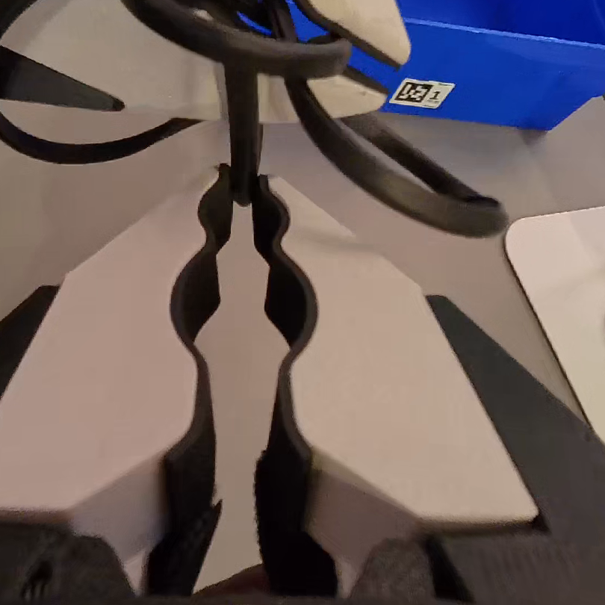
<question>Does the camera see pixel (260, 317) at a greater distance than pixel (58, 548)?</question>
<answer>yes</answer>
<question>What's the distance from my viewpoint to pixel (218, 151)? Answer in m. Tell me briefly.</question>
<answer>That's 0.417m.</answer>
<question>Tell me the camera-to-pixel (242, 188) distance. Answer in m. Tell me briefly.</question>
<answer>I'd estimate 0.128m.</answer>
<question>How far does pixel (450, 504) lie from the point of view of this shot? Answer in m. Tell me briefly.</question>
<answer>Roughly 0.070m.</answer>
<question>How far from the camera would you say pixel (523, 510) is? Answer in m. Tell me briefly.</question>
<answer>Looks like 0.070m.</answer>
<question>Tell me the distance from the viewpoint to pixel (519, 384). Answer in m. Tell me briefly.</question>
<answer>Roughly 0.084m from the viewpoint.</answer>
